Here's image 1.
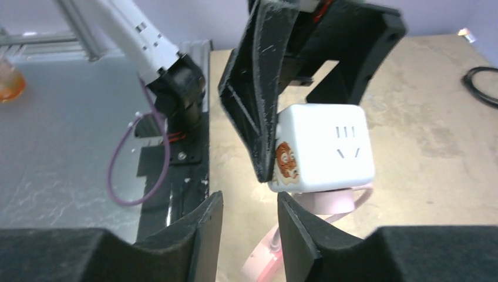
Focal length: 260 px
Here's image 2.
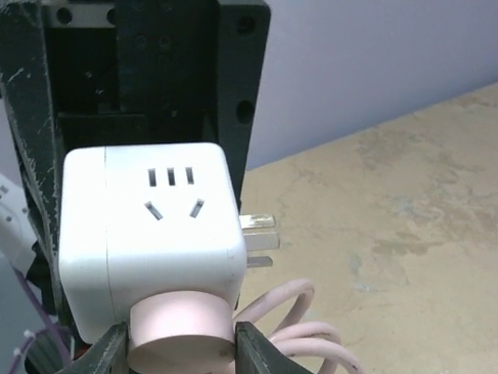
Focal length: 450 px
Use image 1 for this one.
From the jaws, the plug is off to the right as seen in the photo.
